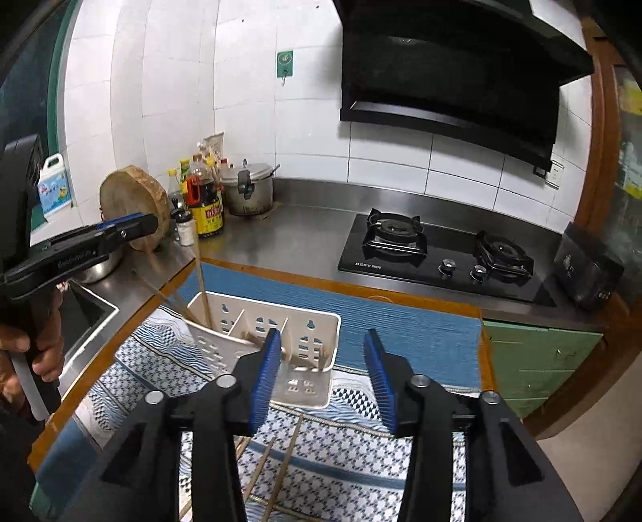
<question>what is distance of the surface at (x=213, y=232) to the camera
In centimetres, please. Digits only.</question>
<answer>81</answer>
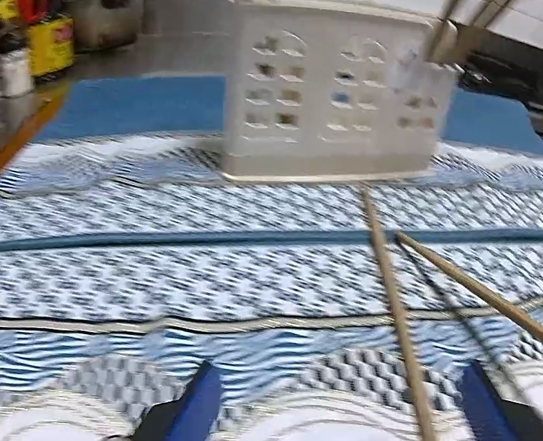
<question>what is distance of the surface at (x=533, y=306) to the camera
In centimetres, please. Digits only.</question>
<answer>22</answer>
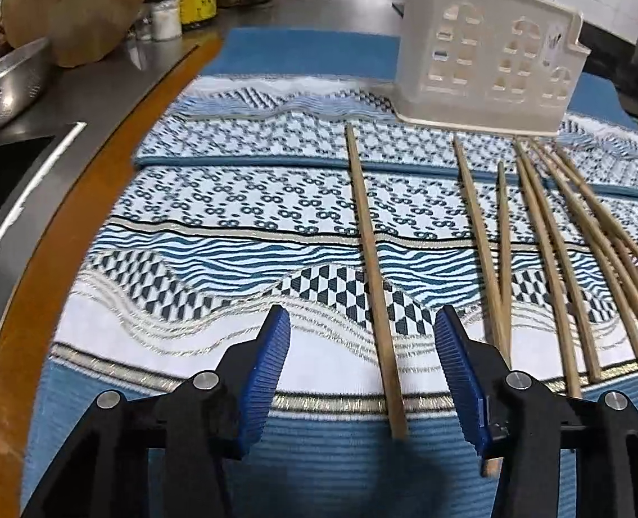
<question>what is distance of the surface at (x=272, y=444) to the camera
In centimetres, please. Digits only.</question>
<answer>14</answer>
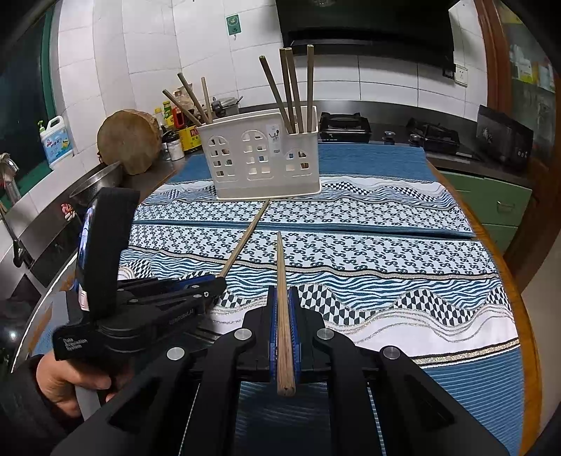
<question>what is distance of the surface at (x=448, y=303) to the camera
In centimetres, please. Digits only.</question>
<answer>17</answer>
